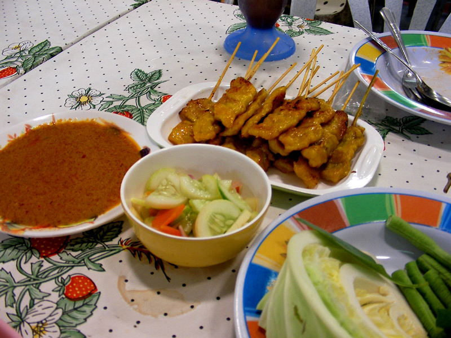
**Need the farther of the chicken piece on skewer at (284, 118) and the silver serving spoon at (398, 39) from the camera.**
the silver serving spoon

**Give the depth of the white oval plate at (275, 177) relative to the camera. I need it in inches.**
19.9 inches

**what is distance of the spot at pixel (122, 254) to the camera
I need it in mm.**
436 millimeters

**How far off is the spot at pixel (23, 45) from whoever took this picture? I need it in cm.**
73.4 centimeters

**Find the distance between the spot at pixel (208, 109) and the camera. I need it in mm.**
548 millimeters

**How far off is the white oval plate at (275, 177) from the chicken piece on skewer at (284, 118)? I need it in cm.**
6.2 centimeters

